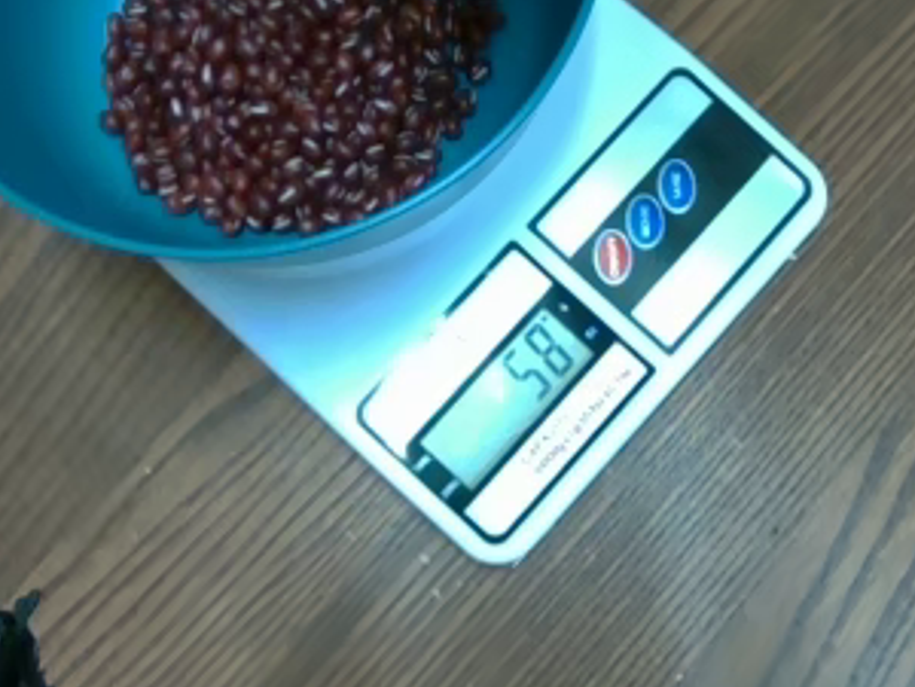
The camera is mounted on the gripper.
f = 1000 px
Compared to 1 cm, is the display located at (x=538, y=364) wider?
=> yes
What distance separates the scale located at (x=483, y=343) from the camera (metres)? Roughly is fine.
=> Looks like 0.28 m.
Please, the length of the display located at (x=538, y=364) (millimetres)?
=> close to 52 mm
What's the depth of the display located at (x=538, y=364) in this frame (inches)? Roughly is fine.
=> Close to 11 in.
